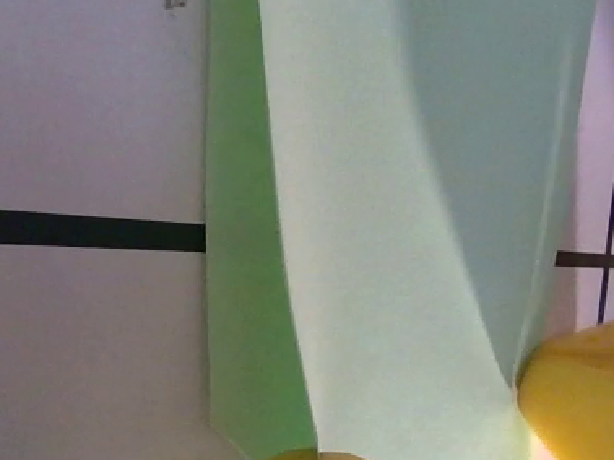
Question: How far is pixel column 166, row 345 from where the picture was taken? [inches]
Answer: 3.5 in

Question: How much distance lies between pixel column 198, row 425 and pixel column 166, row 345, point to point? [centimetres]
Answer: 1.4 cm

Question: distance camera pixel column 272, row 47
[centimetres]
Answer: 9.8 cm

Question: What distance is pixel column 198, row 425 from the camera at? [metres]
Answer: 0.094 m

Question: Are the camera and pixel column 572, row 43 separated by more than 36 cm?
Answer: no

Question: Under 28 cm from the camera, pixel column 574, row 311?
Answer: yes

